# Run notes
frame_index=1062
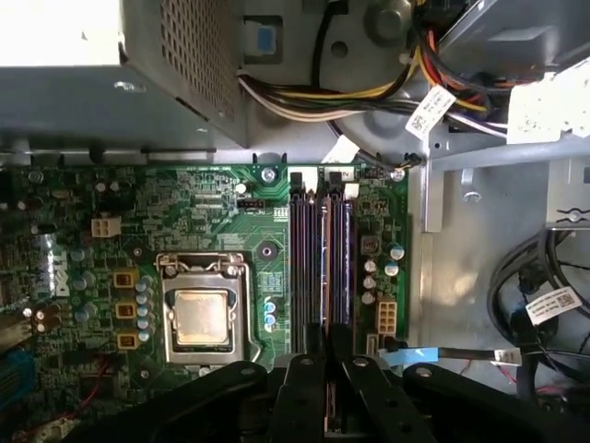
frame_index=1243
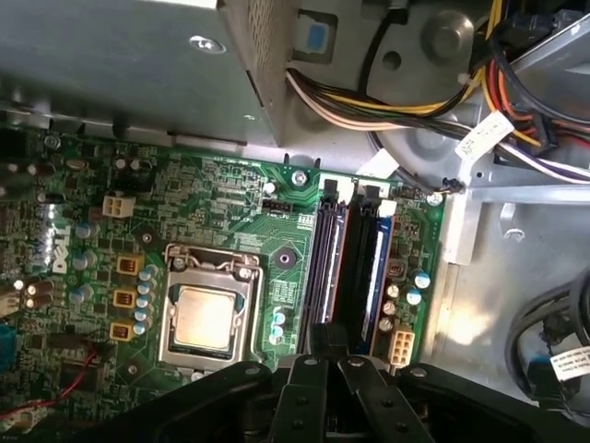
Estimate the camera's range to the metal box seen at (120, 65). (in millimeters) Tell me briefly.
About 84 mm from the camera.

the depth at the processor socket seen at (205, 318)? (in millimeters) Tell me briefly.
That's 195 mm.

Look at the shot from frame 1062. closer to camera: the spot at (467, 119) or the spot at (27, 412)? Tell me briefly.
It looks like the spot at (467, 119) is nearer.

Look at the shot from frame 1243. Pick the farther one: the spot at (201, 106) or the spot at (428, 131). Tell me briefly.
The spot at (428, 131) is the more distant one.

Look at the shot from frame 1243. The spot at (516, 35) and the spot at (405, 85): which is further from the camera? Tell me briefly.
The spot at (405, 85), I'd say.

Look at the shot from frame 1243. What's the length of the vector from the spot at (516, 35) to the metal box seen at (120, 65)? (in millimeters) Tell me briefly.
Around 134 mm, point to point.

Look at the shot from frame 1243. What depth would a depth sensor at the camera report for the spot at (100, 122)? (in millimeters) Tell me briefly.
197 mm or so.

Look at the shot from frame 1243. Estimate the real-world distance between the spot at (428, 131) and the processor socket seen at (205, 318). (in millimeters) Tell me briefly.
I get 159 mm.

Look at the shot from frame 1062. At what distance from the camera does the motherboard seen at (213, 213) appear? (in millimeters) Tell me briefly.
Looks like 208 mm.

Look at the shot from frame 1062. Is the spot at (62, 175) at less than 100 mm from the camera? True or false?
False

